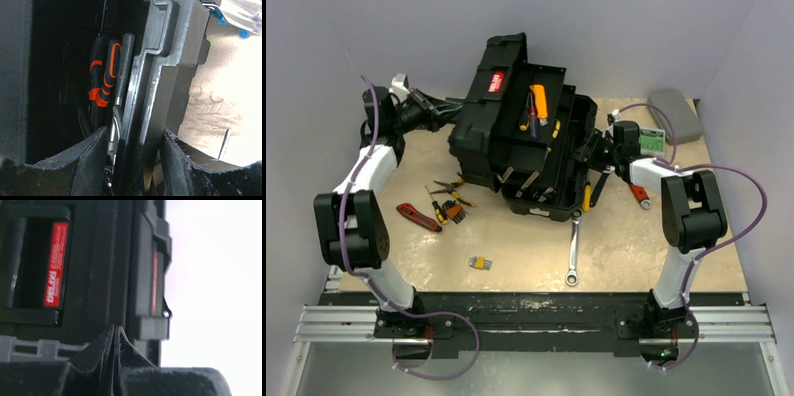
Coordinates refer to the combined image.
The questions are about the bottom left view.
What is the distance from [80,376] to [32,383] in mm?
14

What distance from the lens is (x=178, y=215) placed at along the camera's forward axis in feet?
2.12

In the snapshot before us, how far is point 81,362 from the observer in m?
0.07

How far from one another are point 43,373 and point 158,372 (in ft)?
0.07

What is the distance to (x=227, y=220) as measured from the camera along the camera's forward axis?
0.65 m

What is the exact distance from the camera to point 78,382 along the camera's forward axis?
0.139ft

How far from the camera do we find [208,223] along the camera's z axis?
2.143 ft

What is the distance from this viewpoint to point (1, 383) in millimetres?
30

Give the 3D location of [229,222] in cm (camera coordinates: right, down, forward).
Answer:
(35.9, -27.6, 65.6)

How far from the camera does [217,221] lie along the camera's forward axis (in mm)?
652

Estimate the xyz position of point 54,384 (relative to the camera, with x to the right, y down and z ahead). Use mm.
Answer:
(-14, 15, 30)

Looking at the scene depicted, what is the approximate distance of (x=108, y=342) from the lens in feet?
0.34

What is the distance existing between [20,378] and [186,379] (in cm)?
3.0

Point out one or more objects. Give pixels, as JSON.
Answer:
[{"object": "handle", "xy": [17, 261]}]
